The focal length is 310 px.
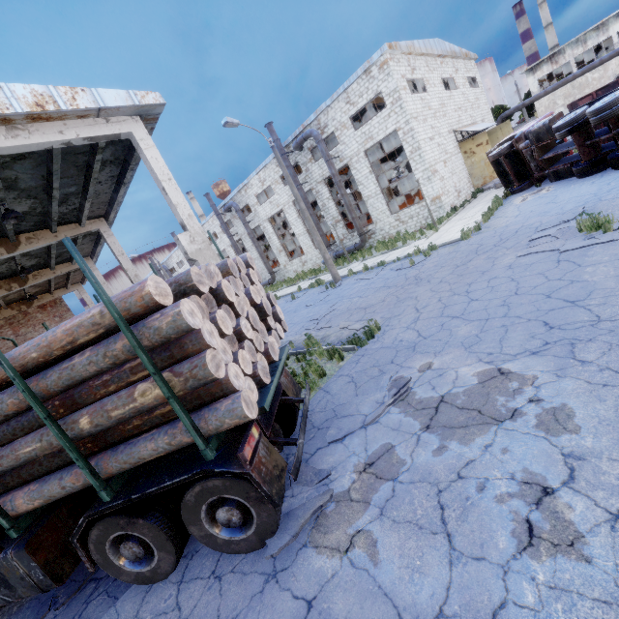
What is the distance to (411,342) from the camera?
7309 mm

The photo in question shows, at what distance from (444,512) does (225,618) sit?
2700 millimetres

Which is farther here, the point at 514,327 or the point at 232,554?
the point at 514,327

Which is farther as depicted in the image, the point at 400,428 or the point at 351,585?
the point at 400,428

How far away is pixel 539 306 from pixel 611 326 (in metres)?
1.48

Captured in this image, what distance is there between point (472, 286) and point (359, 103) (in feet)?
62.1

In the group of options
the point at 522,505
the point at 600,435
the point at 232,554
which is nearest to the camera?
the point at 522,505

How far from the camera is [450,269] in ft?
36.0

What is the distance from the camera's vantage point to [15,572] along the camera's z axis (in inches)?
163

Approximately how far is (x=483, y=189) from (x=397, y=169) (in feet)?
122

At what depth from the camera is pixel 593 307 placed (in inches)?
211

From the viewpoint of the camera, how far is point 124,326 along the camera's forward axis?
2951mm

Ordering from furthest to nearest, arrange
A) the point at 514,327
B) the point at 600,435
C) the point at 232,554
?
the point at 514,327
the point at 232,554
the point at 600,435

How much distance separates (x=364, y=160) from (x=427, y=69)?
813 centimetres

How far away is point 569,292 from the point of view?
6105mm

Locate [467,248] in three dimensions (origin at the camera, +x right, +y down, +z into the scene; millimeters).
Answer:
(6335, -2460, 12398)

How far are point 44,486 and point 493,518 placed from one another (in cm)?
510

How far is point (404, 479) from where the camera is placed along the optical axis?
3992 millimetres

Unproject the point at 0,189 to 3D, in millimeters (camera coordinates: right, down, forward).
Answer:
(-8066, -3143, 8078)

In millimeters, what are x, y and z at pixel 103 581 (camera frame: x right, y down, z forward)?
(-3266, 4306, 4895)

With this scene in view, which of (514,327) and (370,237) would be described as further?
(370,237)

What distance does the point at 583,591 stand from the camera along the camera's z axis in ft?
7.70

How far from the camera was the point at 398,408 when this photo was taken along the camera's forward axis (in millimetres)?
5332
